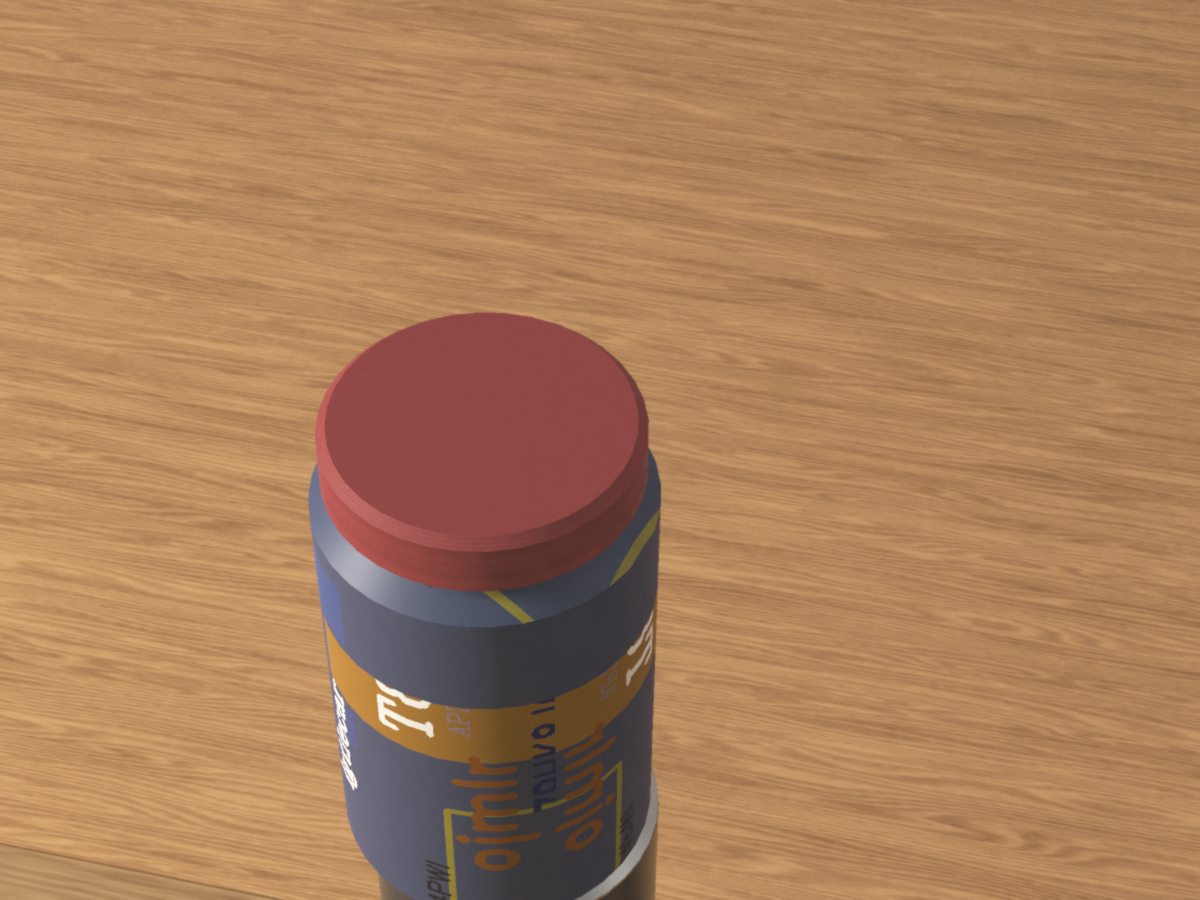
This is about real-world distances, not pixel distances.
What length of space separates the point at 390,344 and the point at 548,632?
0.066 meters

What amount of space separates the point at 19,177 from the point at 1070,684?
1.004m

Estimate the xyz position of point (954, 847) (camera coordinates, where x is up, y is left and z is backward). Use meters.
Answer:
(-0.264, -0.236, -1.542)

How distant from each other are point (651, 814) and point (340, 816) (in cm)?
105.7

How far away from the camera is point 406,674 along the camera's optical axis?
17.48 inches

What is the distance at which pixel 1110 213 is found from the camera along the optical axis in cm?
199.2

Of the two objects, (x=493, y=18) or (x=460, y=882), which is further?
(x=493, y=18)

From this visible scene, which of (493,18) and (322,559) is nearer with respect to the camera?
(322,559)

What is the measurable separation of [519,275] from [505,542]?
1.525 m

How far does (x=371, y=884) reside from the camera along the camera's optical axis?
152.0 cm

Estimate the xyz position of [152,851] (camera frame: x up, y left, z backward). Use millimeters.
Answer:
(-266, 297, -1537)

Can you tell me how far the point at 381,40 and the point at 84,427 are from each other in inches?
21.37

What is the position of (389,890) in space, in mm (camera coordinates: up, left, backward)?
(-101, 48, -532)

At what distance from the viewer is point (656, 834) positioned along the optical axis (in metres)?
0.535

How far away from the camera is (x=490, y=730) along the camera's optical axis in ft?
1.482

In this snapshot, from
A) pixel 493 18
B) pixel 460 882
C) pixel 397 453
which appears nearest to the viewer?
pixel 397 453

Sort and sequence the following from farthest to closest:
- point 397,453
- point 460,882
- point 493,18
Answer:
1. point 493,18
2. point 460,882
3. point 397,453

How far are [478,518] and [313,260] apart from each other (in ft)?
5.084

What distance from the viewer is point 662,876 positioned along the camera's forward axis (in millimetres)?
1525

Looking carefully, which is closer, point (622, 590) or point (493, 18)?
point (622, 590)

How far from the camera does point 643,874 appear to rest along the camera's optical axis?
1.740 ft

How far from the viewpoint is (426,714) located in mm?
451

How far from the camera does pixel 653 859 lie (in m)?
0.538
